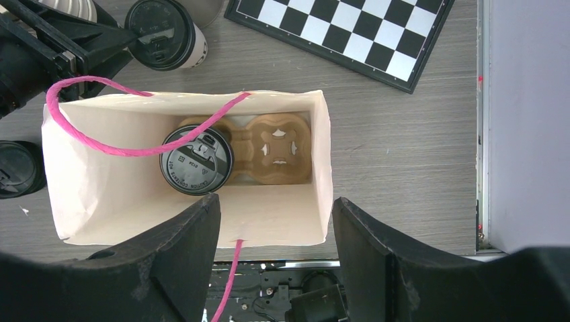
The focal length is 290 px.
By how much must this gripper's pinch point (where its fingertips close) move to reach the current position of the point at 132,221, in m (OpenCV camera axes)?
(-0.145, 0.039, 0.139)

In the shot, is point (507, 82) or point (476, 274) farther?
point (507, 82)

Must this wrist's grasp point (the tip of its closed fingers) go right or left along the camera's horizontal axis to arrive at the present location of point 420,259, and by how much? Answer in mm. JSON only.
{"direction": "right", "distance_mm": 35}

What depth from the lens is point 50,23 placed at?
11.63 inches

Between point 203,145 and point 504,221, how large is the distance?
19.60 inches

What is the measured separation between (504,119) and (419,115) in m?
0.130

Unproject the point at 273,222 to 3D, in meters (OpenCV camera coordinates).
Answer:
(-0.007, 0.053, 0.269)

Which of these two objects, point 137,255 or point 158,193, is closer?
point 137,255

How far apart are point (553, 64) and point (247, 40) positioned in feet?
1.370

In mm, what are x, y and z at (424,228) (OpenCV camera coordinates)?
(238, 106, 482)

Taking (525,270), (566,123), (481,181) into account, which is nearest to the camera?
(525,270)

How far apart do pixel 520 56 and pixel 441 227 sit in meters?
0.277

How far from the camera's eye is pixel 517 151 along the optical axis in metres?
0.433

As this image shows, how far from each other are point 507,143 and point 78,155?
569 millimetres

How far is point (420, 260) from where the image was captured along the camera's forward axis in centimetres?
6.4

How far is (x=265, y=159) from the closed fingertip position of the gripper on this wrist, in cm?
33.8

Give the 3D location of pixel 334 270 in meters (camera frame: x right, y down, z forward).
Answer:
(0.089, 0.178, 0.487)

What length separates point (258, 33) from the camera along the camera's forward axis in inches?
18.49

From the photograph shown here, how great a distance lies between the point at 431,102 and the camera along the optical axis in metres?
0.465

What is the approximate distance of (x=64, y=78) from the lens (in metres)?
0.288

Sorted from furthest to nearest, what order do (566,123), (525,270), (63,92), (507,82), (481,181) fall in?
(481,181) > (507,82) > (566,123) > (63,92) > (525,270)

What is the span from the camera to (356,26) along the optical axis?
441mm

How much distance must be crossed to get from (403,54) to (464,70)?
0.107m

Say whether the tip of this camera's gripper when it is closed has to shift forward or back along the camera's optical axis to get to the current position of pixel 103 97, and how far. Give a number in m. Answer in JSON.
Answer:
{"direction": "forward", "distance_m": 0.076}

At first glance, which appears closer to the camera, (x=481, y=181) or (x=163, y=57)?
(x=163, y=57)

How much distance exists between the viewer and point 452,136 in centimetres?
46.7

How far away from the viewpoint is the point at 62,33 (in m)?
0.298
